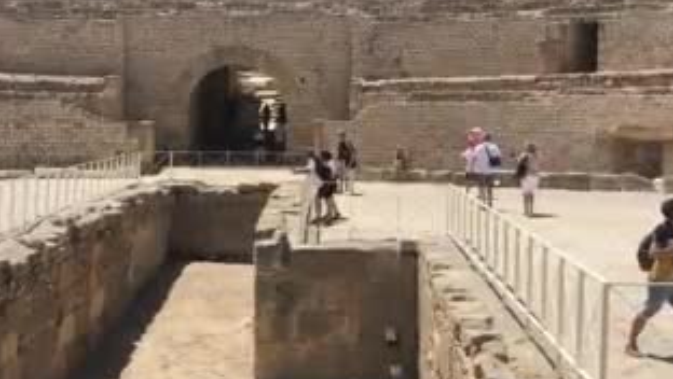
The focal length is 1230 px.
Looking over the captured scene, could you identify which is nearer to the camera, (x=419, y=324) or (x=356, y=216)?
(x=419, y=324)

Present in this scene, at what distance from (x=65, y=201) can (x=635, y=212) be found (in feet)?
28.5

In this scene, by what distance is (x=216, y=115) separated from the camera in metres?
35.6

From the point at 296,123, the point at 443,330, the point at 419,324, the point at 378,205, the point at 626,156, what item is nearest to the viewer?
the point at 443,330

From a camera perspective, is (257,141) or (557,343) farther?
(257,141)

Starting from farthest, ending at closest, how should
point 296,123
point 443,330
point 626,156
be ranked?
point 296,123
point 626,156
point 443,330

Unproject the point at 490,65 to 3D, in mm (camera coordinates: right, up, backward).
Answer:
(3512, 2838, -28735)

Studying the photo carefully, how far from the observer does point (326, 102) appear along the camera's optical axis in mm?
30117

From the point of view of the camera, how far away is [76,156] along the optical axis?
87.2 feet

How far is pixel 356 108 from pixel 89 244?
13.6 meters

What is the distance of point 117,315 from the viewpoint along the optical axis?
17.4 m

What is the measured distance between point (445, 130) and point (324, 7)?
6.26 meters

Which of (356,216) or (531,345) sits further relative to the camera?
(356,216)

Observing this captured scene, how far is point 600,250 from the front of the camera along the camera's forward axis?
14.2 m

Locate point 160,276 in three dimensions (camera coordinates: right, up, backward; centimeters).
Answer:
(-304, -151, -2111)

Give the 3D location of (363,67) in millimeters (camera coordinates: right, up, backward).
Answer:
(632, 2912, -29698)

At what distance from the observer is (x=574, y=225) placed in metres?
17.2

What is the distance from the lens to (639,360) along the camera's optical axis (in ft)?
27.0

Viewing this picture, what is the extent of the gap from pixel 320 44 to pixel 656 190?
9783mm

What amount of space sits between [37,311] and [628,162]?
15.5 meters

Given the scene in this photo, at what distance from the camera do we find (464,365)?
8991 mm

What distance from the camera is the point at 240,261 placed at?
893 inches

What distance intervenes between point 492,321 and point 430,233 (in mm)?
6100
